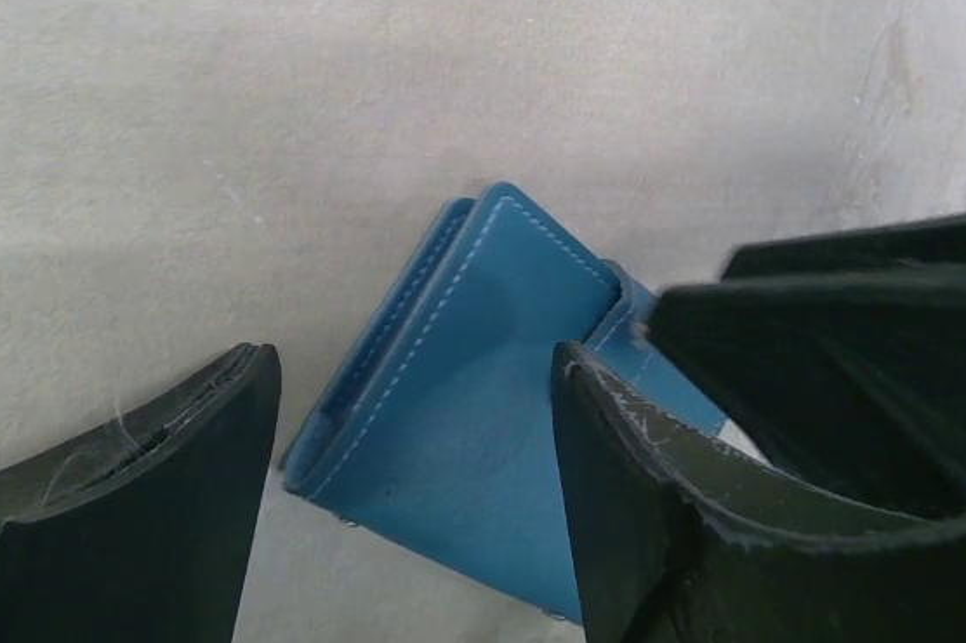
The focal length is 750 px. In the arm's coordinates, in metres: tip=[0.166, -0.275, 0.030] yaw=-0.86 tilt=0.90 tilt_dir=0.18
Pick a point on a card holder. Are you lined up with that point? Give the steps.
Card holder: at (421, 454)
Where the gripper would land if lowered straight down: (398, 355)
Offset right in the image ≈ 0.006 m
Offset up in the image ≈ -0.022 m
Image right, in the arm's axes = (cos(yaw), sin(yaw)) = (cos(-0.86), sin(-0.86)) = (0.652, -0.758)
Image up, in the arm's axes = (-sin(yaw), cos(yaw)) = (0.758, 0.652)
Move = offset right × image right + offset up × image up = 0.006 × (0.652, -0.758) + (-0.022) × (0.758, 0.652) = (-0.013, -0.019) m
New position = tip + move = (0.166, -0.275) + (-0.013, -0.019) = (0.153, -0.294) m
Distance to move = √((-0.013)² + (-0.019)²) = 0.023 m
Lined up (within 0.02 m)? 0.023 ≥ 0.02, so no
